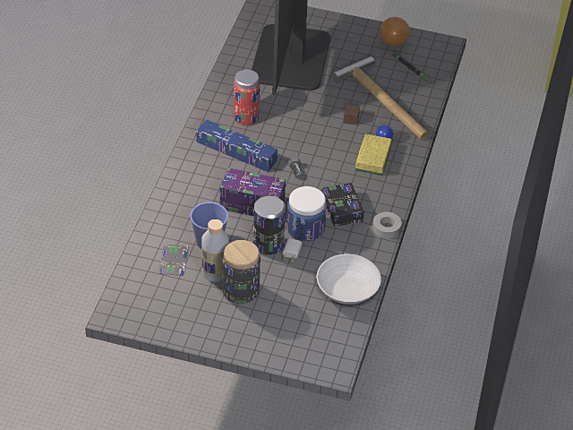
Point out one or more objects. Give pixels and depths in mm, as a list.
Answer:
- box [248,190]: 3548 mm
- bolt [295,167]: 3674 mm

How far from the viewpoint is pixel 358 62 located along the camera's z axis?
3.92m

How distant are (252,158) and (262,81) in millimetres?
281

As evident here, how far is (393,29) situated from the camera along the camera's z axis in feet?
13.00

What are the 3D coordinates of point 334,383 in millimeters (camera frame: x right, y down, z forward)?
(96, 338, 3270)

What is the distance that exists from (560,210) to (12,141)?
5.235 feet

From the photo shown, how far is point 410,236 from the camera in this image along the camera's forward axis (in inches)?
179.07

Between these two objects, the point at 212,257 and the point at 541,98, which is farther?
the point at 541,98

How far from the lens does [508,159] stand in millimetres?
4779

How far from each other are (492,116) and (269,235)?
162.6 cm

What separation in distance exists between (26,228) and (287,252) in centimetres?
125.9

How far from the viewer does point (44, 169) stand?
15.380 ft

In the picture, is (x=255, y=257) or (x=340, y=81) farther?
(x=340, y=81)

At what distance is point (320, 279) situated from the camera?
343.8 centimetres

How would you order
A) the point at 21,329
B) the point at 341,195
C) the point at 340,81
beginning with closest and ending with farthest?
the point at 341,195, the point at 340,81, the point at 21,329

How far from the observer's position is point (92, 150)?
475.1 cm

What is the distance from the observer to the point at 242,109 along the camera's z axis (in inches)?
147.83

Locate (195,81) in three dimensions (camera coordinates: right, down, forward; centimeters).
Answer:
(-27.7, -40.5, 497.5)
